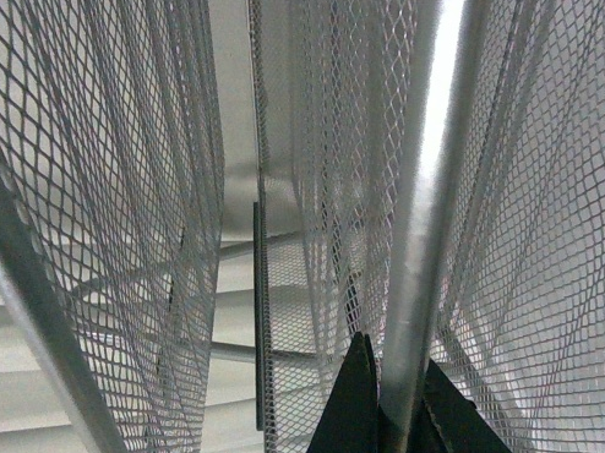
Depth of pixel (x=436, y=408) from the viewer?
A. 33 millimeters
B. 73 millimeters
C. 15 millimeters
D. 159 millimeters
B. 73 millimeters
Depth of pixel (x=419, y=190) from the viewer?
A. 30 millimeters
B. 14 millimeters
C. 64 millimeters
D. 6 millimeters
C. 64 millimeters
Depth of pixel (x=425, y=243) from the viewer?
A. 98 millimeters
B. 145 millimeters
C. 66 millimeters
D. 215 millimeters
C. 66 millimeters
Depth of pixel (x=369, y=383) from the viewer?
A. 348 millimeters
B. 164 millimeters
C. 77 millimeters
C. 77 millimeters
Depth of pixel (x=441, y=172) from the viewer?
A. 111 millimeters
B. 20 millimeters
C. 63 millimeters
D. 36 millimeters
C. 63 millimeters
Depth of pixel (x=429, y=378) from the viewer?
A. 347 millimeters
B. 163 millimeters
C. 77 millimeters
C. 77 millimeters
